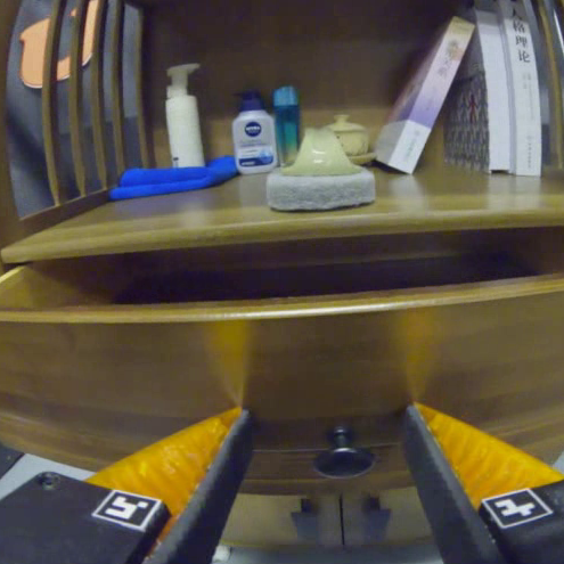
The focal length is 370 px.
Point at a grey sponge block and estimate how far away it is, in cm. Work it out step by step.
Pixel: (293, 191)
Opposite edges: (267, 190), (374, 189)
Size in pixels = √((374 − 267)² + (190 − 189)²) = 107 px
Real size ≈ 6.8 cm
Depth = focal length × real size ÷ size in pixels = 370 × 6.8 ÷ 107 = 23.5 cm
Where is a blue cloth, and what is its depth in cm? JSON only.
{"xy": [146, 180], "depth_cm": 39.6}
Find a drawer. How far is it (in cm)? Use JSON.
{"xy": [536, 328], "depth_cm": 12.6}
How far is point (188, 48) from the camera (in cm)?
43.7
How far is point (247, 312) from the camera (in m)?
0.122
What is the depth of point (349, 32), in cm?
44.0
